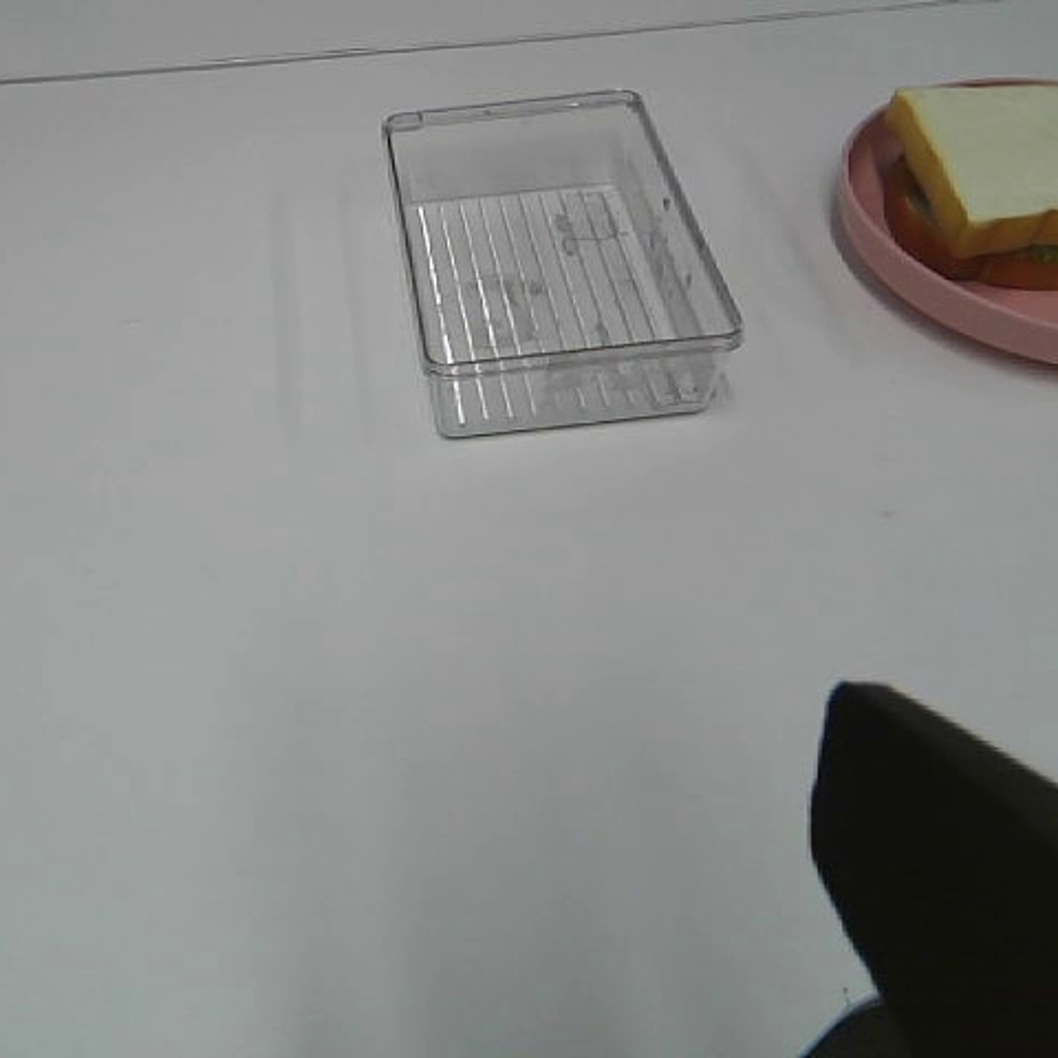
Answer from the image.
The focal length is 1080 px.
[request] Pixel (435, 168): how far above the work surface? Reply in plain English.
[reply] It's 1.7 cm up.
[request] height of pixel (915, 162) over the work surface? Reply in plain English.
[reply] Its height is 3.4 cm.
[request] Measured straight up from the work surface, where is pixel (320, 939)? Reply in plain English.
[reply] Its height is 0.0 cm.
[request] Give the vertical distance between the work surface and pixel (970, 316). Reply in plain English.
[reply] It's 1.7 cm up.
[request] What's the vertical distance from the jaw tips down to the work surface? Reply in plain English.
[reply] The tips are 24.3 cm up.
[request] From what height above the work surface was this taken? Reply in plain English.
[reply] It's 35.6 cm up.
